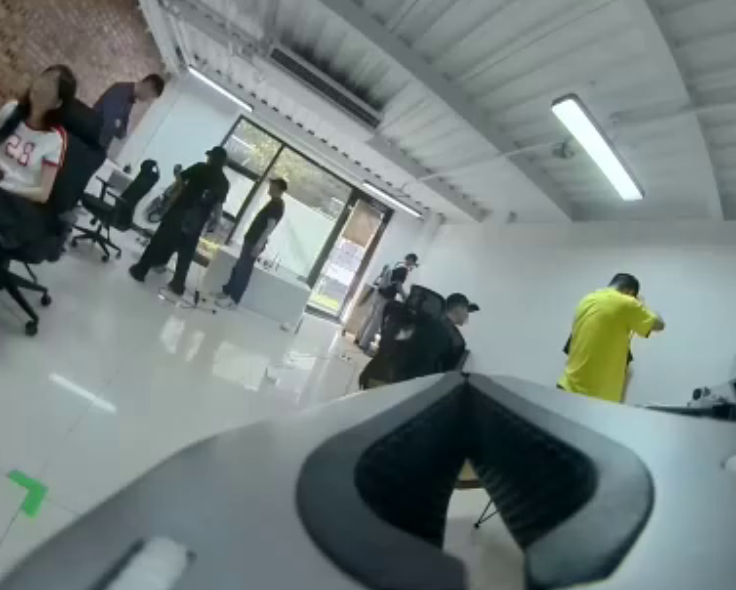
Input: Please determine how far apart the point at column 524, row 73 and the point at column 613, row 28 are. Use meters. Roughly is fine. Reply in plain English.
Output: Estimated: 0.8 meters.
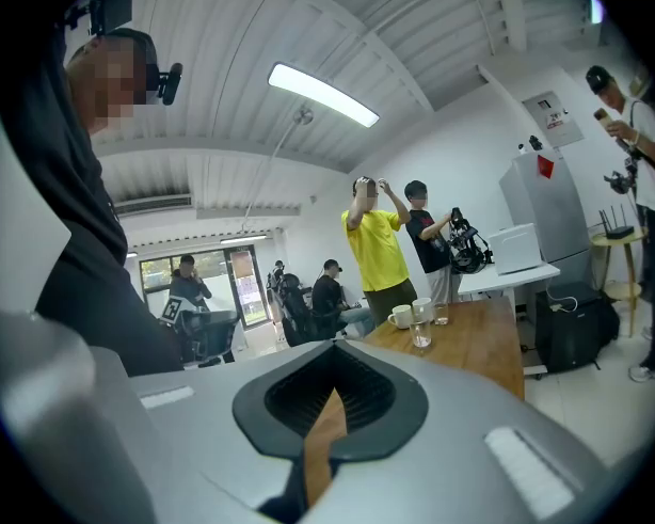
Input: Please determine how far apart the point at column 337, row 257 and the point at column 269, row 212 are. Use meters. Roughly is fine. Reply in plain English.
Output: Estimated: 1.9 meters.
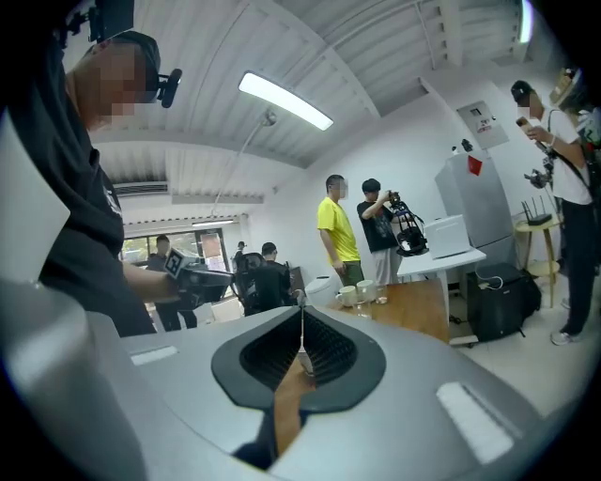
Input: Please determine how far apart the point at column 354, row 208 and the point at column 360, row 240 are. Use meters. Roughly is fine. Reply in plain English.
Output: Estimated: 0.5 meters.
